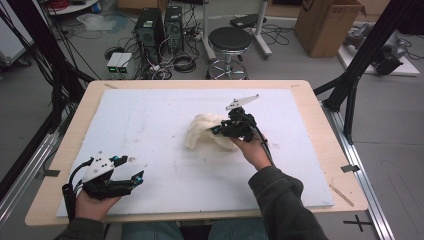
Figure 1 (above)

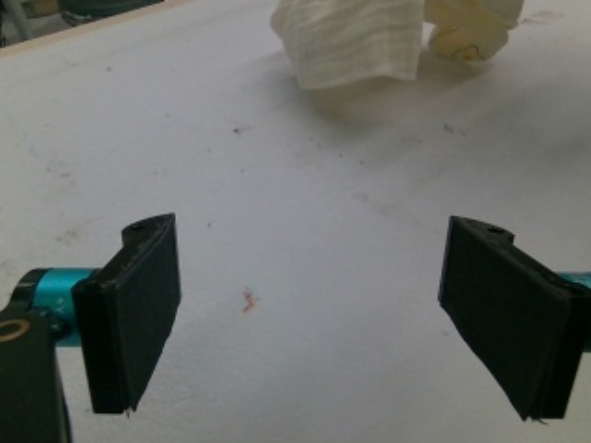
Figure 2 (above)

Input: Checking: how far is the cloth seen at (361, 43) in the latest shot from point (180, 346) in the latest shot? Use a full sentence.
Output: Going straight from the cloth seen at (361, 43) in the latest shot to point (180, 346) in the latest shot covers 213 mm.
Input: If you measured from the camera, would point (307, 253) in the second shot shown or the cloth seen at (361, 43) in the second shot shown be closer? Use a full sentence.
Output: Measured from the camera, the closer of point (307, 253) in the second shot shown and the cloth seen at (361, 43) in the second shot shown is point (307, 253) in the second shot shown.
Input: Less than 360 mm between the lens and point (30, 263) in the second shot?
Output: yes
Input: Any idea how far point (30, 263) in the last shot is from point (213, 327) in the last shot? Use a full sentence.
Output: A straight line from point (30, 263) in the last shot to point (213, 327) in the last shot would be 105 mm long.
